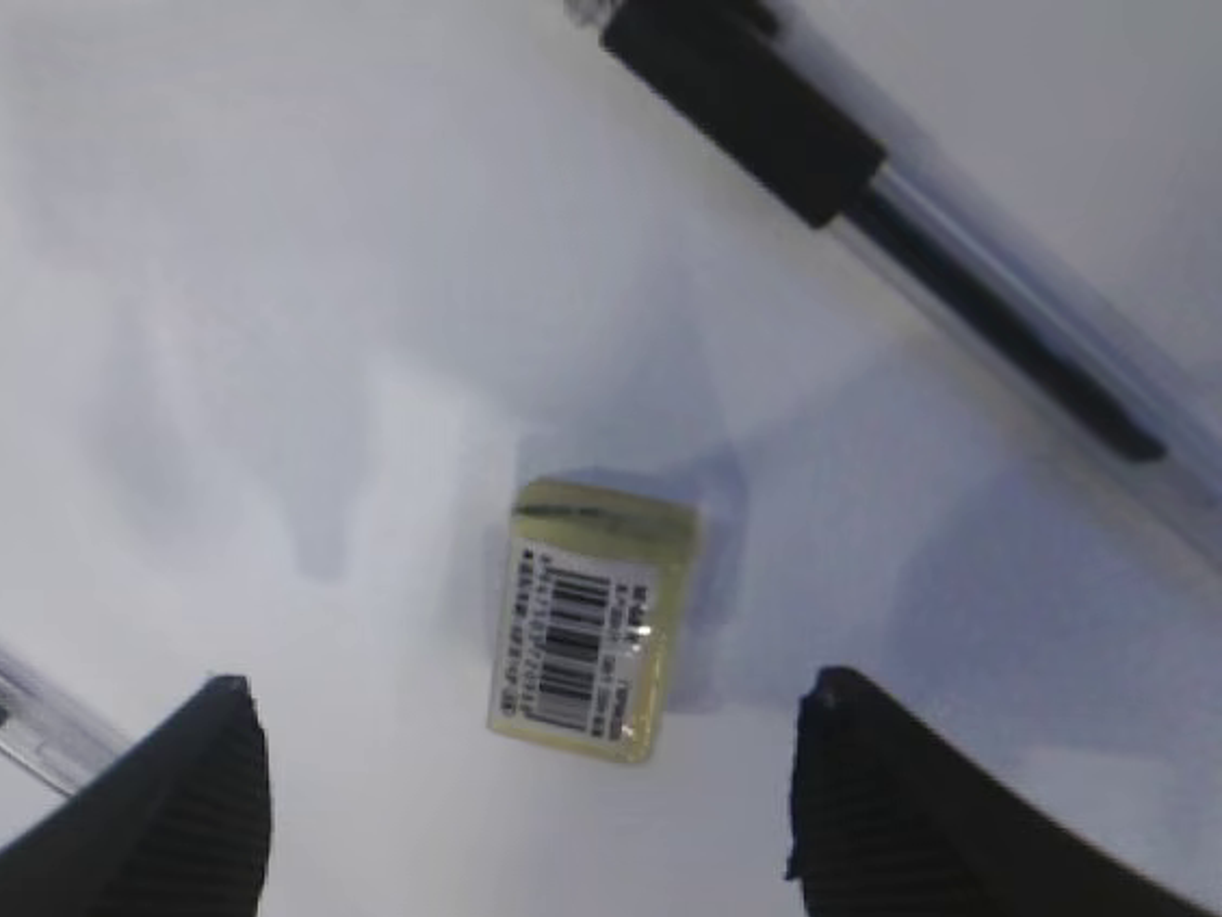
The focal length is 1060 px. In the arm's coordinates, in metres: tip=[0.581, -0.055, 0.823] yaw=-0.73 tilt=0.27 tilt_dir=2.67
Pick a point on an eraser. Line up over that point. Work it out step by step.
Eraser: pixel (592, 621)
Where the gripper would land: (546, 641)
Error right in the picture ≈ 0.006 m
Error up in the picture ≈ 0.004 m
Picture right, in the arm's axes = (cos(yaw), sin(yaw)) = (cos(-0.73), sin(-0.73)) = (0.745, -0.667)
Picture up, in the arm's axes = (-sin(yaw), cos(yaw)) = (0.667, 0.745)
Move = error right × picture right + error up × picture up = 0.006 × (0.745, -0.667) + 0.004 × (0.667, 0.745) = (0.007, -0.001) m
Goal = tip + move = (0.581, -0.055) + (0.007, -0.001) = (0.588, -0.056) m
Distance to move = √(0.007² + (-0.001)²) = 0.007 m
Lined up to begin with (within 0.02 m)? 0.007 < 0.02, so yes
